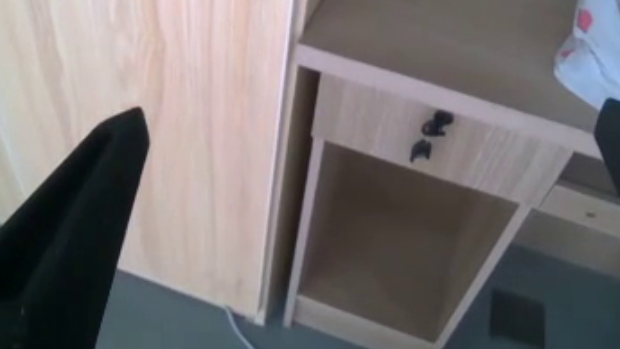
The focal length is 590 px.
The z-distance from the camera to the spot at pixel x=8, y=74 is 760 millimetres.
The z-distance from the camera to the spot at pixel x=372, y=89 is 611 millimetres.
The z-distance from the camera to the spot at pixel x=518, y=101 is 577 millimetres.
